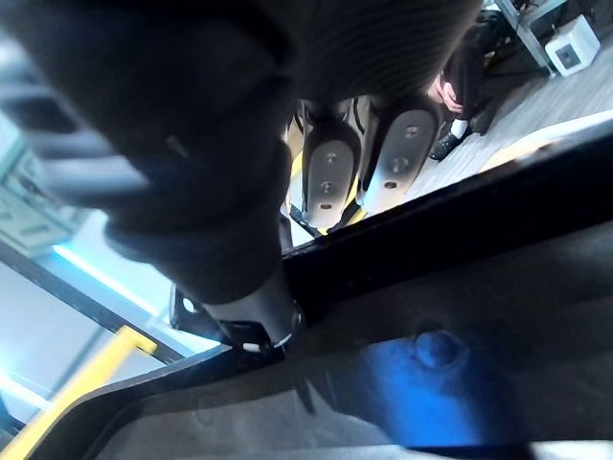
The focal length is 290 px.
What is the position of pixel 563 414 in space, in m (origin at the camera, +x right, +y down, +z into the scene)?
(0.074, 0.049, 0.080)

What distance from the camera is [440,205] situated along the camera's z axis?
0.364 ft

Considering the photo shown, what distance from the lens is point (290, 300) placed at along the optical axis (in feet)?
0.349

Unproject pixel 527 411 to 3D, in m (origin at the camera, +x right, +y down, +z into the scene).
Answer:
(0.066, 0.050, 0.083)

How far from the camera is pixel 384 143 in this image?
91 millimetres

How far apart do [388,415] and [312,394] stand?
0.029m

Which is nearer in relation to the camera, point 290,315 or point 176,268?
point 176,268

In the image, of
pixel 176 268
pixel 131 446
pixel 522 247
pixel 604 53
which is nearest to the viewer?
pixel 176 268

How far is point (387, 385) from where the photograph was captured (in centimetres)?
10.4

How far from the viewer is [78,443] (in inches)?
7.29

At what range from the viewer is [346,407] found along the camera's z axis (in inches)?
4.27

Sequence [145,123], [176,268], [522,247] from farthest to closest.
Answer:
[522,247]
[176,268]
[145,123]

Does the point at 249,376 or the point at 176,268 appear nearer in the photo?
the point at 176,268

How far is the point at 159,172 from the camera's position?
2.02 inches

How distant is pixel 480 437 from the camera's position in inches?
3.39

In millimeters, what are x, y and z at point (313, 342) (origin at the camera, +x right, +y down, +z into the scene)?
(6, 43, 121)

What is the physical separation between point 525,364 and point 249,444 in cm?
11.1

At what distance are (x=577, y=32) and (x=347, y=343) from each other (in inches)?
59.92

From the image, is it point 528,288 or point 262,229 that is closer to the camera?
point 262,229

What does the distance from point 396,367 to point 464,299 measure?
0.123ft

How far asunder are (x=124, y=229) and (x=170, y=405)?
139 mm

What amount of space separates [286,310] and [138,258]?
53mm

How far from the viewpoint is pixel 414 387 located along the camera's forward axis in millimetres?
100
